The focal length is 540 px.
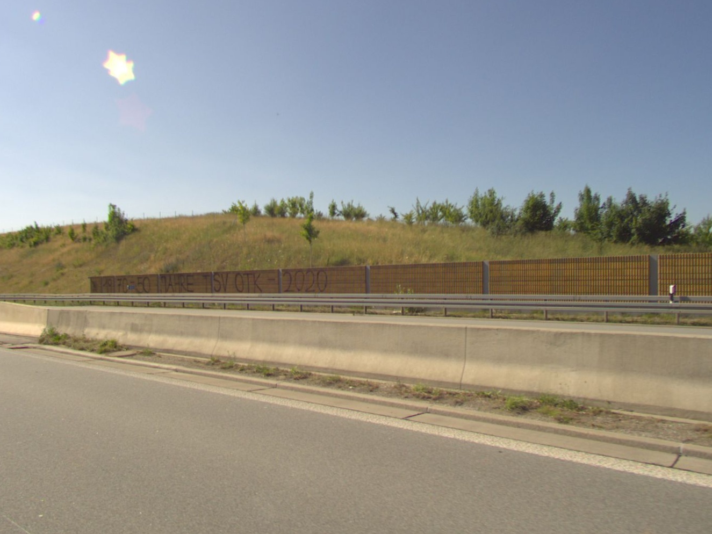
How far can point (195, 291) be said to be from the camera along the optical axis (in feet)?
113

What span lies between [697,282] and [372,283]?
42.3ft

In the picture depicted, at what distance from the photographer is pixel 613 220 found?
38.9 metres

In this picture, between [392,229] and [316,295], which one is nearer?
[316,295]

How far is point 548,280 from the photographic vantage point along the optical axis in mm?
21668

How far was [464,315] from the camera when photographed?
2235 cm

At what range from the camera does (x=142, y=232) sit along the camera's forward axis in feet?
207

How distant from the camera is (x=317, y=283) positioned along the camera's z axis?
93.3 ft

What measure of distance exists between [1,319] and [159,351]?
911cm

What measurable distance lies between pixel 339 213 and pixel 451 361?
169 feet

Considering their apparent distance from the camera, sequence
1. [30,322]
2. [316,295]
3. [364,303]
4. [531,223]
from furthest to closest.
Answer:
[531,223]
[316,295]
[364,303]
[30,322]

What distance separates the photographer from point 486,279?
23154 millimetres

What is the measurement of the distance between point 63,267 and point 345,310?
161 ft

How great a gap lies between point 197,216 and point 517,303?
5977 cm

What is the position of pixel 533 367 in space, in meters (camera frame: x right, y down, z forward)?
(2.13, 1.19, 6.69)

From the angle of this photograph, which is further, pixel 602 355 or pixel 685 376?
pixel 602 355

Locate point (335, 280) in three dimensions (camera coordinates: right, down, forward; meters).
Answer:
(-1.12, 0.68, 27.72)

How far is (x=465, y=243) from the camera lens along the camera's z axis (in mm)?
39349

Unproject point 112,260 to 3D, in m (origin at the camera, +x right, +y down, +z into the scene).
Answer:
(-26.80, -0.72, 56.73)

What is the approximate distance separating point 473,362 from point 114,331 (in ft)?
28.9

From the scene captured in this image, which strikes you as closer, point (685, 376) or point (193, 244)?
point (685, 376)

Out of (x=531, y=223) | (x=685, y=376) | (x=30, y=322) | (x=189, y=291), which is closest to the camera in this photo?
(x=685, y=376)

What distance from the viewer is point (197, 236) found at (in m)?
53.7
